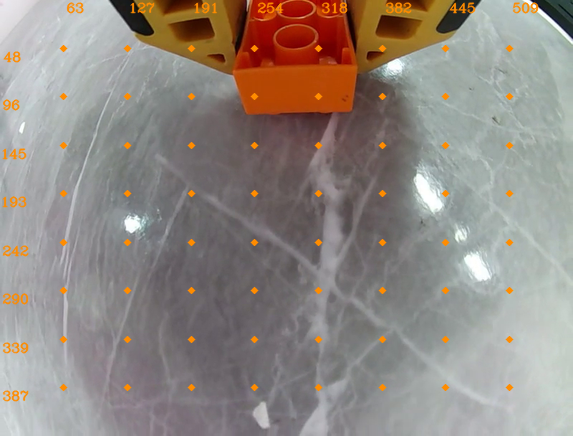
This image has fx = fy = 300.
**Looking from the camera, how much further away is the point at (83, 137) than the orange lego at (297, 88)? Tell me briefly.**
The point at (83, 137) is farther by 3.4 cm.

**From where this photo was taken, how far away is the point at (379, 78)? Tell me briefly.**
I'd say 9.3 cm.

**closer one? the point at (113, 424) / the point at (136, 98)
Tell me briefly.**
The point at (113, 424), it seems.

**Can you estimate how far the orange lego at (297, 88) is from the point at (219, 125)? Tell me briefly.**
approx 3.4 cm

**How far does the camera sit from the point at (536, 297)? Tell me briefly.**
Approximately 6.2 cm.

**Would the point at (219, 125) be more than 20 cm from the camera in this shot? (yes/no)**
no

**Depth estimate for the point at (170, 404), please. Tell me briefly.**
About 6.8 cm.

